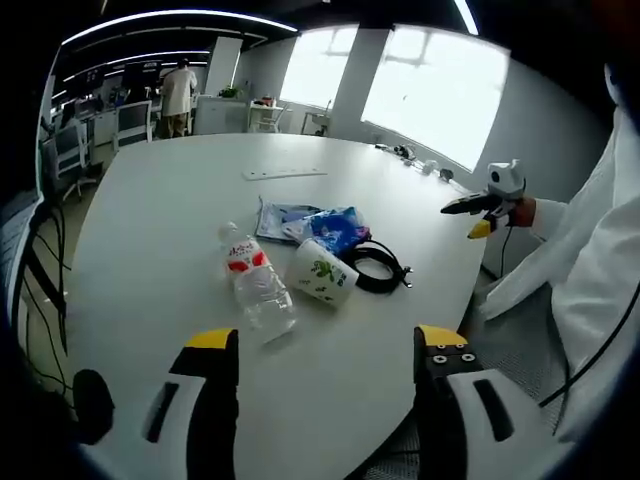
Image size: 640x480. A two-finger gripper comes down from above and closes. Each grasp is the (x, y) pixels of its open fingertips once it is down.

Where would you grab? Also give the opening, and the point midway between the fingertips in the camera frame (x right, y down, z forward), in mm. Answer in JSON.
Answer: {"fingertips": [[213, 281], [273, 261]], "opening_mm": 87, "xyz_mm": [-103, 42, 251]}

